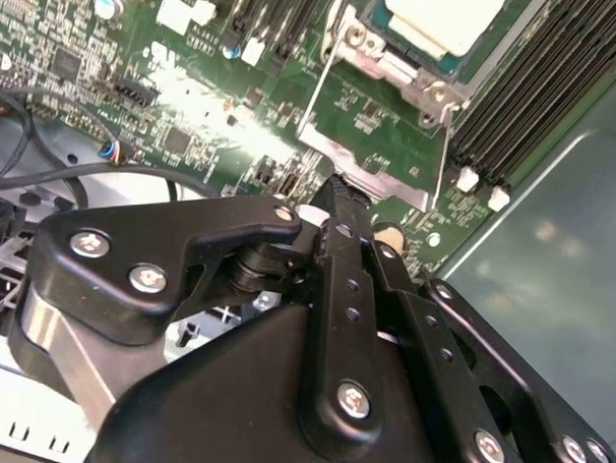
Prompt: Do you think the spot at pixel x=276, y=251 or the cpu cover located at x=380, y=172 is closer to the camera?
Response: the spot at pixel x=276, y=251

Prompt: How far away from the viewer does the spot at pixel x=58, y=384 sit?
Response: around 7.6 cm

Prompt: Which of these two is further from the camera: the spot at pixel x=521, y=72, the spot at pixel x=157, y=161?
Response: the spot at pixel x=157, y=161

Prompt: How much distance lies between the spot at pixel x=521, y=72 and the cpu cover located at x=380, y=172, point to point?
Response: around 7.8 cm

